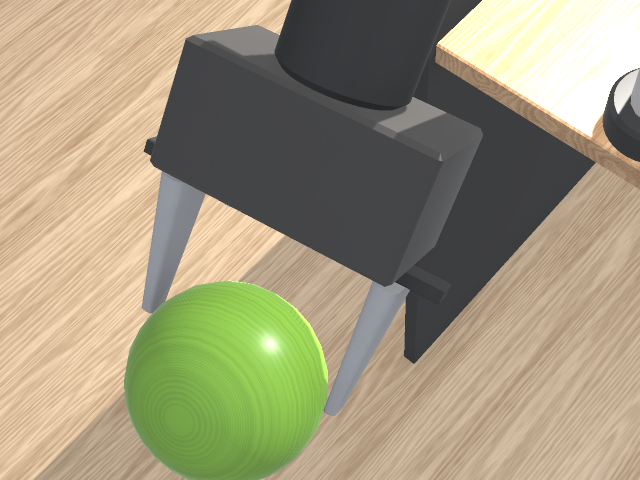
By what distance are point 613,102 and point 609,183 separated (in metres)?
0.89

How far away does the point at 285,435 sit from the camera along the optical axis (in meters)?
0.38

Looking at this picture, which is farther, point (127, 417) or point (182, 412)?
point (127, 417)

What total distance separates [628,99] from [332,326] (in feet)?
2.72

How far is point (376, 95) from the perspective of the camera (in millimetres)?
334

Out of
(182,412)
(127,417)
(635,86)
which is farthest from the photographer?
(127,417)

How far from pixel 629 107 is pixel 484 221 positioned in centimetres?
56.8

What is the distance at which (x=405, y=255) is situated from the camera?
33.9 cm

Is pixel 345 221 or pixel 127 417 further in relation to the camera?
pixel 127 417

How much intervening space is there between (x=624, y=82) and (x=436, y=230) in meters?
0.56

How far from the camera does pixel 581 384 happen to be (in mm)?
1542

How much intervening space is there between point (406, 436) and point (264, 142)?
122.6 centimetres

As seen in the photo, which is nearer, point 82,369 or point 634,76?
point 634,76

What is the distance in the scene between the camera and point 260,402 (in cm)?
36.6

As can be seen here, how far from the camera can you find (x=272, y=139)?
1.123 ft

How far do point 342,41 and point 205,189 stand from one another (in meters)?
0.07

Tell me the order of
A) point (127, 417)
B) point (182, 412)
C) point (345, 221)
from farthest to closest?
point (127, 417), point (182, 412), point (345, 221)

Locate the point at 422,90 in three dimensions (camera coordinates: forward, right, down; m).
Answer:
(1.003, 0.100, -0.146)

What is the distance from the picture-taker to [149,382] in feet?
1.23

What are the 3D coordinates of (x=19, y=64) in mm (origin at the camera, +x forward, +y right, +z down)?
(1927, -565, -330)

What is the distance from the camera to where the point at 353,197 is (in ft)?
1.10

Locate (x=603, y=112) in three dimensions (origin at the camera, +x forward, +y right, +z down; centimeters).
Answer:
(89.9, 24.9, -11.2)

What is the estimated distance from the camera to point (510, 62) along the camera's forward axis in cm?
93.4
